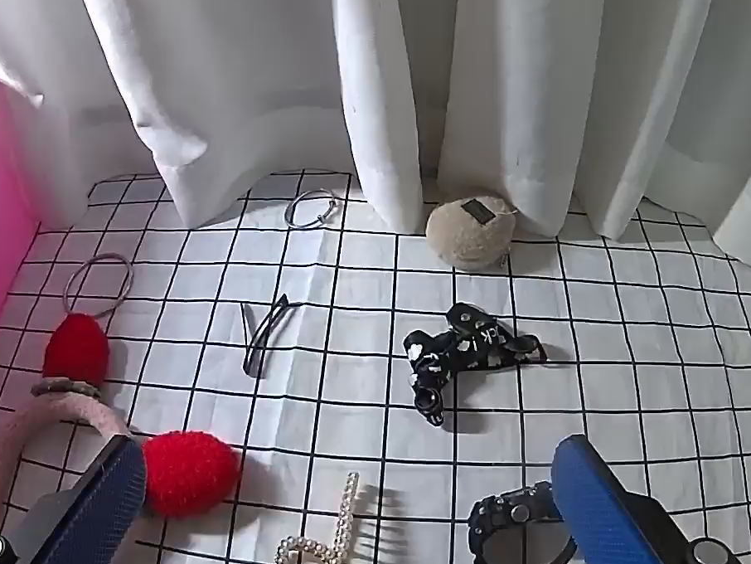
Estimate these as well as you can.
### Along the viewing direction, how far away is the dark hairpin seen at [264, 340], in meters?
The dark hairpin seen at [264, 340] sits about 0.378 m away.

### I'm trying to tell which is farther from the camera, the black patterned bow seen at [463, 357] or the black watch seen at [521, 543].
The black patterned bow is further away.

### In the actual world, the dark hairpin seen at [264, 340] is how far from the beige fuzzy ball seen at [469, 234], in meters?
About 0.173 m apart.

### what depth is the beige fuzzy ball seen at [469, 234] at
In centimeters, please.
About 37.5 cm.

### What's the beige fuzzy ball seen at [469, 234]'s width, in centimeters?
About 7.0 cm.

